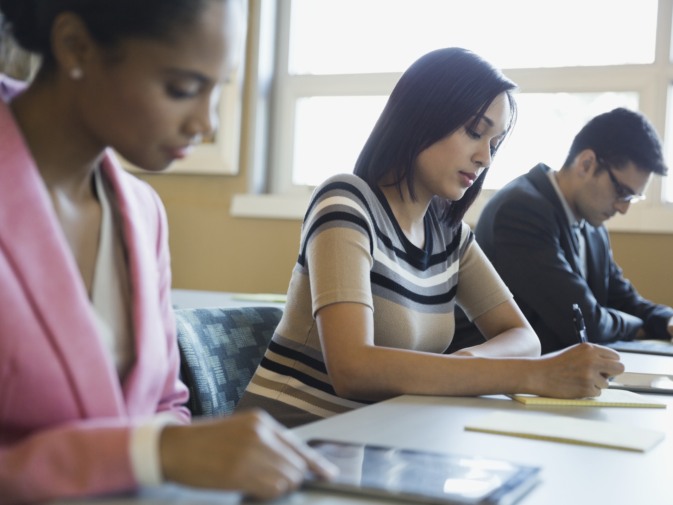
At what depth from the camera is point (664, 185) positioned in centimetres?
303

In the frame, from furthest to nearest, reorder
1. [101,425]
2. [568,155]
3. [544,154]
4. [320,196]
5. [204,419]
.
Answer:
[544,154] → [568,155] → [320,196] → [204,419] → [101,425]

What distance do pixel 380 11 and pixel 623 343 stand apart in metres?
2.14

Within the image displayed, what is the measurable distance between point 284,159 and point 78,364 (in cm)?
297

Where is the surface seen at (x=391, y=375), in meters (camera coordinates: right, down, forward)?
(0.09, 0.19, 1.09)

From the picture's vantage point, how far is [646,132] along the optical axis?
2355 mm

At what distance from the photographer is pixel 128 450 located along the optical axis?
56 centimetres

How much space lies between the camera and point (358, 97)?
137 inches

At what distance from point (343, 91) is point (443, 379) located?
2593 millimetres

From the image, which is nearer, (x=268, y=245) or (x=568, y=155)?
(x=568, y=155)

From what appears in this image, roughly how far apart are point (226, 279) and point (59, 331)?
2942 mm

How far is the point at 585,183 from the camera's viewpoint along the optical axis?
2415 millimetres

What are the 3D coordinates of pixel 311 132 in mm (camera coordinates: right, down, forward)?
(-128, -623, 3577)

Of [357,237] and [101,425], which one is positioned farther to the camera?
[357,237]

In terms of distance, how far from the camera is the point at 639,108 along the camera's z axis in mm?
2993

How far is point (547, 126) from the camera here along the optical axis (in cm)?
318

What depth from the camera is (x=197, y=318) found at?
54.2 inches

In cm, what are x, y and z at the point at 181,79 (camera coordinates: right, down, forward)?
(-16, -18, 70)

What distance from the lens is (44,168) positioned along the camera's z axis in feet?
2.54

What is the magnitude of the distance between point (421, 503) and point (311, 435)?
0.23 metres

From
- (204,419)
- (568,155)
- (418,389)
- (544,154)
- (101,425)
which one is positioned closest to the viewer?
(101,425)

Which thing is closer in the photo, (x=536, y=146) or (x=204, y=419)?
(x=204, y=419)

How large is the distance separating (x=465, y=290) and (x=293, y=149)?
7.04 feet
